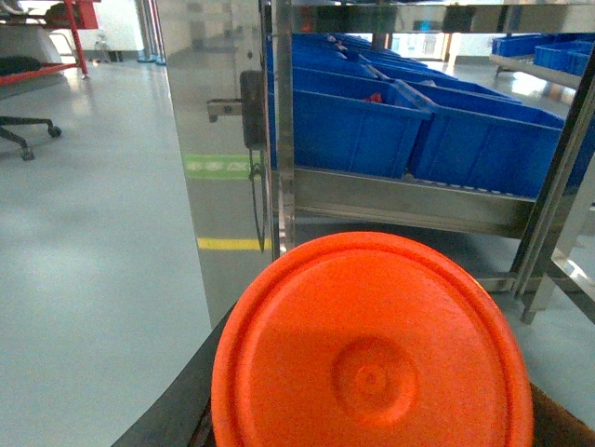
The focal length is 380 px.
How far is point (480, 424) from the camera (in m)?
0.060
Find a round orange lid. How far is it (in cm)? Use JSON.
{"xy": [373, 344], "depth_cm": 6.3}
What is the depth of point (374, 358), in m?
0.063
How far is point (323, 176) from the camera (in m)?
0.808
